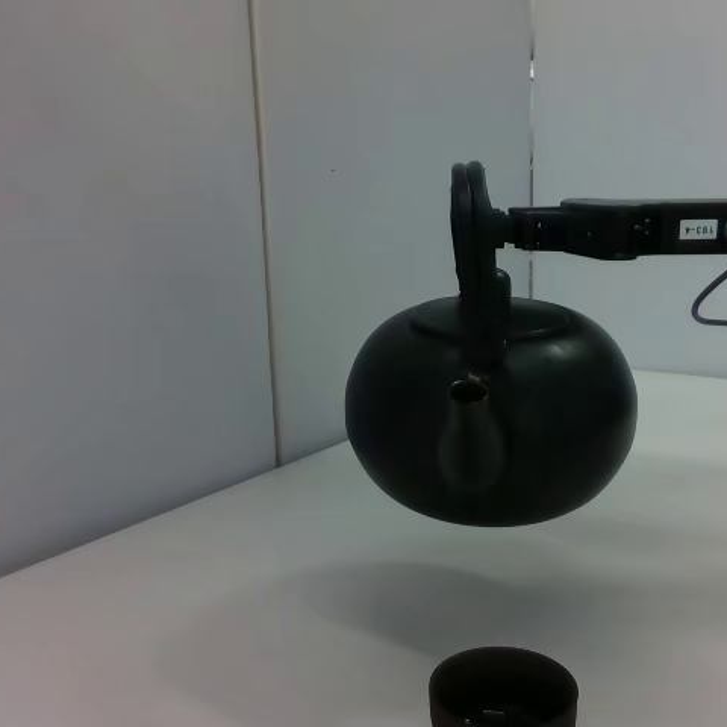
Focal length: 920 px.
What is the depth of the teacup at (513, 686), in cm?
31.7
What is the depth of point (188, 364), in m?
0.585
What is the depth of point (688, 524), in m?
0.523
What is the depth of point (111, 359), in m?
0.538
